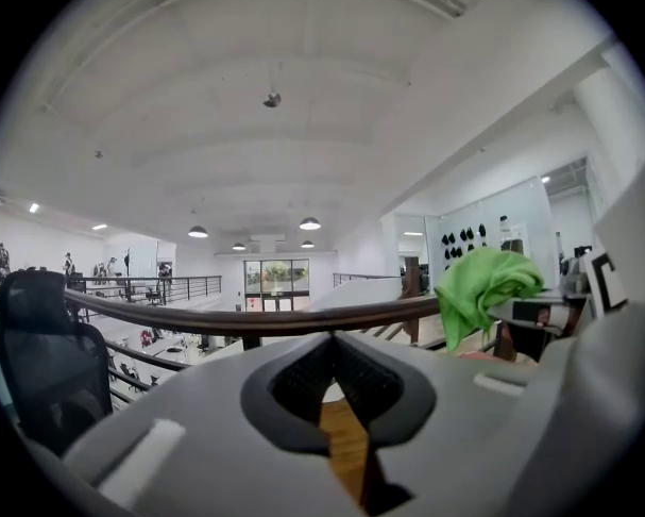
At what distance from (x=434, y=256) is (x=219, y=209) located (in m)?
6.197

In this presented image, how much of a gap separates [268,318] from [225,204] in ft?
16.485

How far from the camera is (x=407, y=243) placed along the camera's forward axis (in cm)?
350.8

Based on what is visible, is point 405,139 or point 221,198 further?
point 221,198

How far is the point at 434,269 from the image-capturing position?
11.311 ft

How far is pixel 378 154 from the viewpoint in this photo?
2.490 metres

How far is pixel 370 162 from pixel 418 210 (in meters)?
1.639

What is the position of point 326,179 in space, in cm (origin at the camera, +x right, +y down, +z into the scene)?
(9.8, -198.3, 374.9)

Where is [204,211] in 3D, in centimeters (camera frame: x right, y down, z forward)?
(-367.7, -145.7, 425.3)

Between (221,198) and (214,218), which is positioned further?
(214,218)

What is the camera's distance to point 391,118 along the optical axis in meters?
1.906

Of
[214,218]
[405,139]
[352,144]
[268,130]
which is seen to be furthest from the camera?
[214,218]

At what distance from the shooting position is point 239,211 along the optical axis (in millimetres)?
4681

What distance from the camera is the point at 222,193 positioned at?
12.424 feet

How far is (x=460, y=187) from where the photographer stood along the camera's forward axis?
105.01 inches

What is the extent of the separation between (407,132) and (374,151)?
1042mm

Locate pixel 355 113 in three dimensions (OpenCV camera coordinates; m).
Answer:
(0.521, -2.377, 2.039)

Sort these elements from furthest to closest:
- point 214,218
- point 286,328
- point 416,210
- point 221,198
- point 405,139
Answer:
1. point 214,218
2. point 221,198
3. point 416,210
4. point 405,139
5. point 286,328

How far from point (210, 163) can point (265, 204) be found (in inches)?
78.77

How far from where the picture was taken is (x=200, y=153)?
2443mm

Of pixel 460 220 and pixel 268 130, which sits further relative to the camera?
pixel 460 220

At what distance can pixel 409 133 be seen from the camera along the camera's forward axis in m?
1.612

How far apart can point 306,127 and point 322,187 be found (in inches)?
71.48
